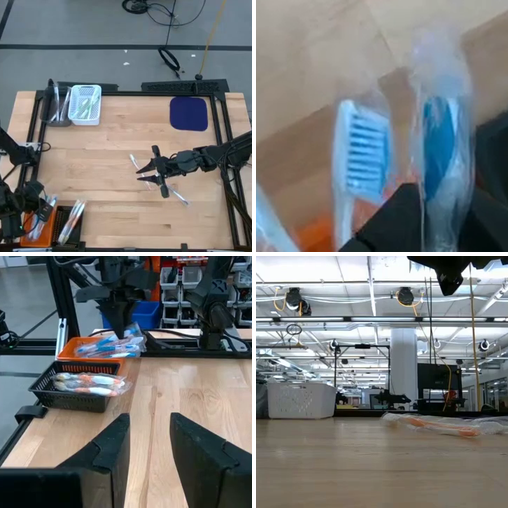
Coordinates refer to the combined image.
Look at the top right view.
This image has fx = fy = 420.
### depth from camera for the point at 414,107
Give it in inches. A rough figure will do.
~8 in

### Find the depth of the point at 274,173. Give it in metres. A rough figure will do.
~0.20 m

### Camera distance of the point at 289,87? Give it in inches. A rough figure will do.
~8 in

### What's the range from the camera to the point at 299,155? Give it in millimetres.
~201 mm

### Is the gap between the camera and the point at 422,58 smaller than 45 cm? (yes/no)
yes

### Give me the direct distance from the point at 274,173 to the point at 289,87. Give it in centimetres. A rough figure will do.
~4 cm

